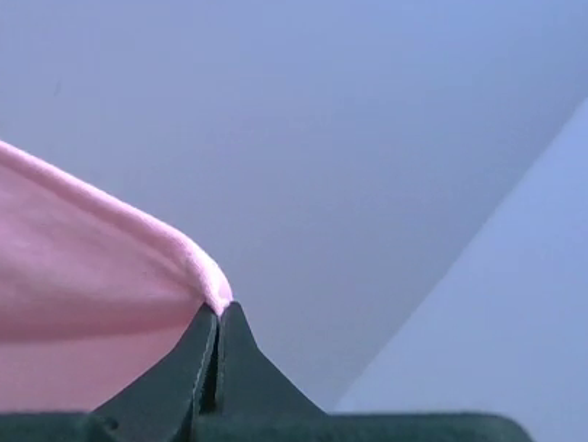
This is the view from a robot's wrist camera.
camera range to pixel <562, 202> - 23.5 inches
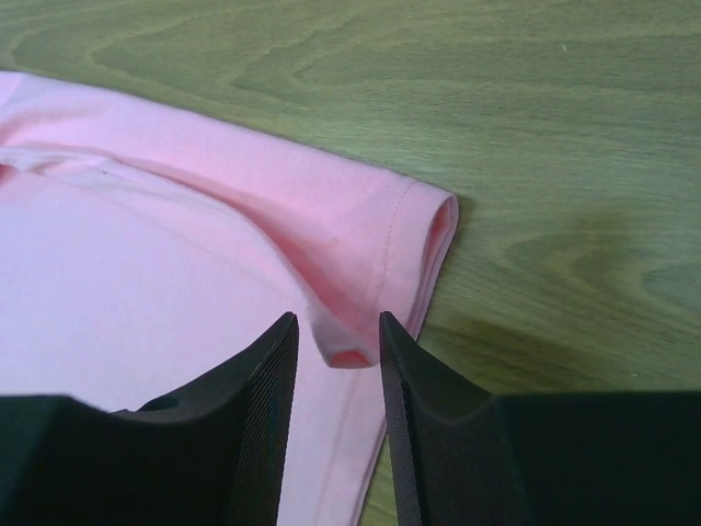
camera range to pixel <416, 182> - 6.7 inches
